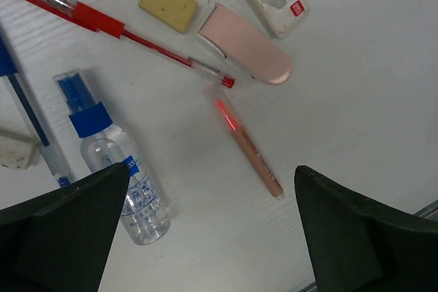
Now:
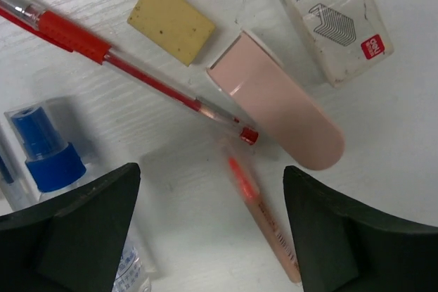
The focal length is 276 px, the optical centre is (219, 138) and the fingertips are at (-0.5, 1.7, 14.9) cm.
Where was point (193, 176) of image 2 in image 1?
[190, 121]
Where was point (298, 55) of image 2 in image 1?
[251, 21]
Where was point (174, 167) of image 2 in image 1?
[175, 115]
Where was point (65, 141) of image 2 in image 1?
[95, 99]
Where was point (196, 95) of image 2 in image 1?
[188, 55]
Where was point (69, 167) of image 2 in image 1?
[100, 118]
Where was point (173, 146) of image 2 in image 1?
[173, 99]
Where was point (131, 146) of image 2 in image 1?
[142, 102]
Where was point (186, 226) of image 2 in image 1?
[190, 163]
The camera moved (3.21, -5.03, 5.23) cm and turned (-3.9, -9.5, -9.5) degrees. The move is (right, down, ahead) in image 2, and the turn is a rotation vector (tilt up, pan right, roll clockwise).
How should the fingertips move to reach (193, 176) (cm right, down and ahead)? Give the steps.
Match in image 1: (190, 121)
Lens distortion: small
Without the rotation = (190, 121) rotated by (3.9, 9.5, 9.5) degrees = (240, 101)
Parallax in y = 101 - 176 = -75 px
Pixels from centre = 101 - 138 = -37 px
Depth = (focal length · move down - pixels from centre · move ahead) / parallax = (276 · (-5.03) - (-37) · 5.23) / (-75) = (-1388.28 - (-193.51)) / (-75) = -1194.77 / (-75) = 15.9 cm
Right of the camera = (x - centre x) · depth / focal length = (193 - 219) · 15.9 / 276 = -1.5 cm
Down from the camera = (y - centre y) · depth / focal length = (176 - 138) · 15.9 / 276 = 2.2 cm
From the fingertips = (right, down, depth) - fingertips = (-1.5, 2.2, 15.9) - (-0.5, 1.7, 14.9) = (-1.0, 0.5, 1.0) cm
If I closed now, would that point be between the fingertips? maybe
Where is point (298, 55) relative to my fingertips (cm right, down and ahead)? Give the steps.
Match in image 1: (251, 21)
Lens distortion: small
Without the rotation = (251, 21) rotated by (3.9, 9.5, 9.5) degrees = (323, 4)
Parallax in y = 4 - 55 = -51 px
Pixels from centre = 4 - 138 = -134 px
Depth = (focal length · move down - pixels from centre · move ahead) / parallax = (276 · (-5.03) - (-134) · 5.23) / (-51) = (-1388.28 - (-700.82)) / (-51) = -687.46 / (-51) = 13.5 cm
Right of the camera = (x - centre x) · depth / focal length = (298 - 219) · 13.5 / 276 = 3.9 cm
Down from the camera = (y - centre y) · depth / focal length = (55 - 138) · 13.5 / 276 = -4.1 cm
From the fingertips = (right, down, depth) - fingertips = (3.9, -4.1, 13.5) - (-0.5, 1.7, 14.9) = (4.4, -5.8, -1.4) cm
If I closed now, would that point be between the fingertips? no
